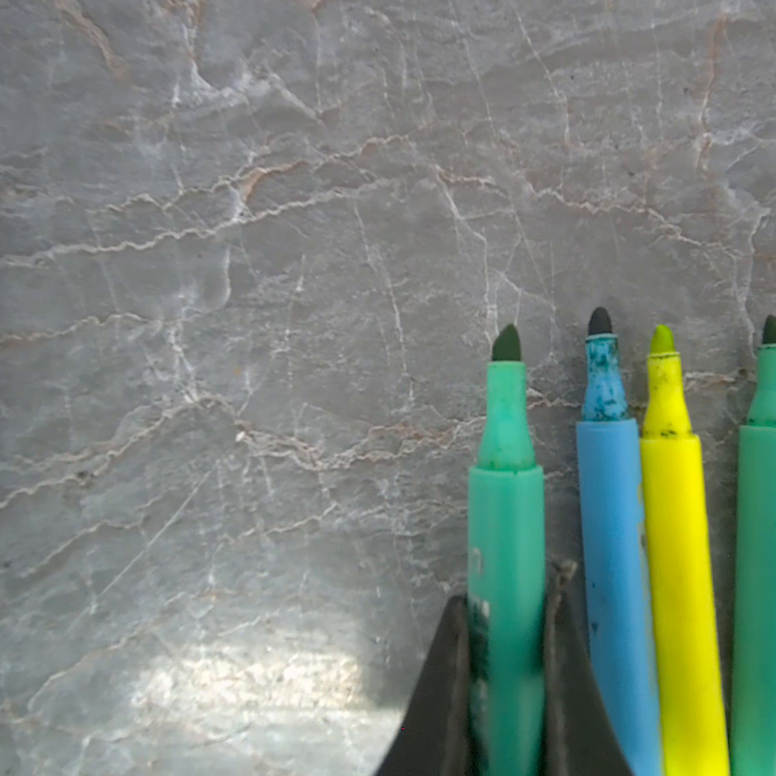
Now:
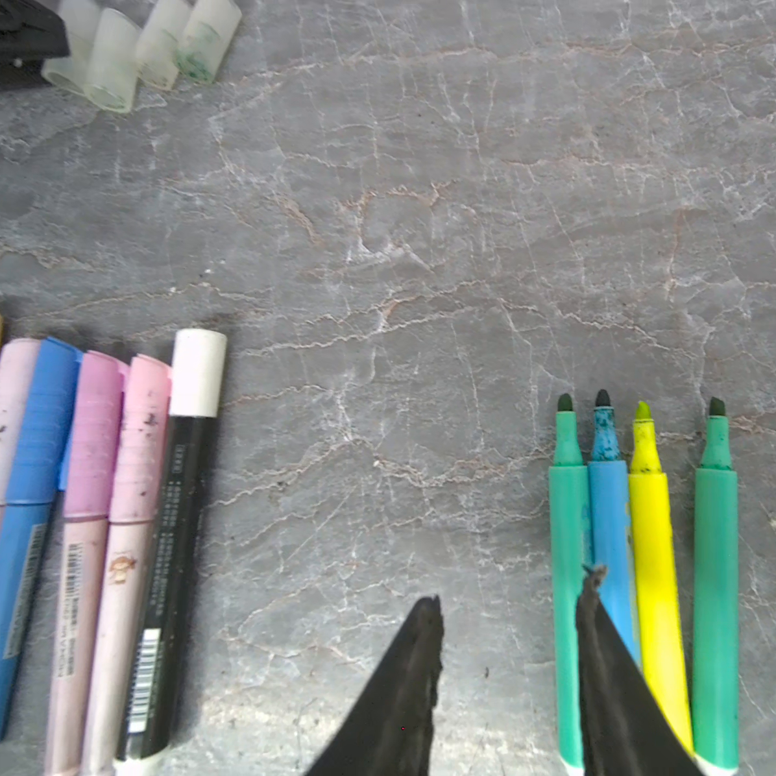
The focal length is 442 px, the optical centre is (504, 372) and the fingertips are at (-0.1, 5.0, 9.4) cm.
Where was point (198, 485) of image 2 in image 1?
out of view
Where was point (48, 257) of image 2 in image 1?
out of view
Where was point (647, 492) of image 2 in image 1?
[671, 467]
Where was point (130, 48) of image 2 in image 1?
out of view
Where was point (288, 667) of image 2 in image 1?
[115, 757]
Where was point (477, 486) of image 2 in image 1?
[405, 465]
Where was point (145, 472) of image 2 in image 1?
out of view
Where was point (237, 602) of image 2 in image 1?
[22, 664]
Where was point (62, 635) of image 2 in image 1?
out of view
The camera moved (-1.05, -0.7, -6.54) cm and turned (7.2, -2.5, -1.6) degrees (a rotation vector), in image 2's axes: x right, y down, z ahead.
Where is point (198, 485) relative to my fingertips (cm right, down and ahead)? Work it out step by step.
Match in image 1: out of view, so can't triangulate
Estimated depth ≈ 16.3 cm
Right of the camera ≈ -11.3 cm
Down from the camera ≈ 3.9 cm
From the fingertips = (right, down, depth) - fingertips = (-11.3, 3.9, 16.3) - (-0.1, 5.0, 9.4) = (-11.2, -1.1, 6.9) cm
Between the fingers? no
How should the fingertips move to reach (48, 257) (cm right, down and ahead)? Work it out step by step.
Match in image 1: out of view, so can't triangulate
Estimated depth ≈ 18.5 cm
Right of the camera ≈ -19.2 cm
Down from the camera ≈ -4.5 cm
From the fingertips = (right, down, depth) - fingertips = (-19.2, -4.5, 18.5) - (-0.1, 5.0, 9.4) = (-19.1, -9.5, 9.1) cm
Between the fingers? no
